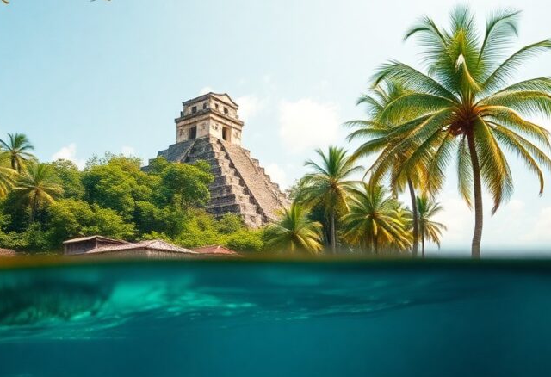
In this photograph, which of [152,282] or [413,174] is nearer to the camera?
[152,282]

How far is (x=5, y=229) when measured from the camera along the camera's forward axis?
39.4 metres

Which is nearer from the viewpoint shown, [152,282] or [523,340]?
[152,282]

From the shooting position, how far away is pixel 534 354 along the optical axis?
85.8ft

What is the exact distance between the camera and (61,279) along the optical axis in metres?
8.59

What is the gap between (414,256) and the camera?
914 centimetres

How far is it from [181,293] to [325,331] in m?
12.4

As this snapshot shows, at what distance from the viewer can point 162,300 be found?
36.9 feet

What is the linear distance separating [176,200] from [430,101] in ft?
110

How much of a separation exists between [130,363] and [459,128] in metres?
24.3

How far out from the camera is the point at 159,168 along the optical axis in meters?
50.4

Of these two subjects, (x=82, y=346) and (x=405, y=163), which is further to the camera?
(x=82, y=346)

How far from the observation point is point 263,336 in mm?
21358

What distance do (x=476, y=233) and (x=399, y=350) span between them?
55.8 ft

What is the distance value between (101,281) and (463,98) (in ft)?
41.6

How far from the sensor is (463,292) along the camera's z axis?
41.3ft

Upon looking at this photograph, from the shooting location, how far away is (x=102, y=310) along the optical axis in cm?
1146

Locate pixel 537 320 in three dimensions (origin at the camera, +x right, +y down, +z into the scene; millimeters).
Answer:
(12301, 6183, 18179)

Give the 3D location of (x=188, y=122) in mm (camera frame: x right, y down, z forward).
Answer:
(-13798, -10242, 67571)

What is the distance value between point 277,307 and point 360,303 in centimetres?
283

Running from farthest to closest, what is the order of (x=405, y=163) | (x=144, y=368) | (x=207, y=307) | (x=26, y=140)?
(x=26, y=140) → (x=144, y=368) → (x=405, y=163) → (x=207, y=307)

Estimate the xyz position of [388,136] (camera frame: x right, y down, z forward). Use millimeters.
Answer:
(4279, -1911, 15539)

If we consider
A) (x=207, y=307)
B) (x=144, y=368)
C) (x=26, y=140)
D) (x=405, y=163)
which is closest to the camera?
(x=207, y=307)
